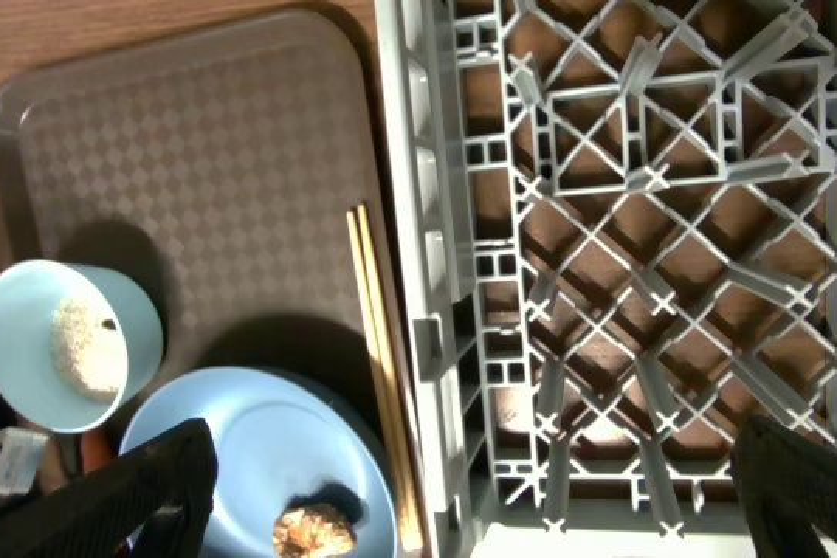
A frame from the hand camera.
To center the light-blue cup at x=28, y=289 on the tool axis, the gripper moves 0.314m left and 0.081m down.
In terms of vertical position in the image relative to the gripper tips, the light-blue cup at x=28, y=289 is further up.
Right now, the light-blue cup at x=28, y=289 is 0.402m from the gripper tips.
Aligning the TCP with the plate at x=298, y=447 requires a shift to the left.
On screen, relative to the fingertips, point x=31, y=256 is higher.
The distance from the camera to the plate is 0.361m.
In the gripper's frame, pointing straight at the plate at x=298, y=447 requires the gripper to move down.
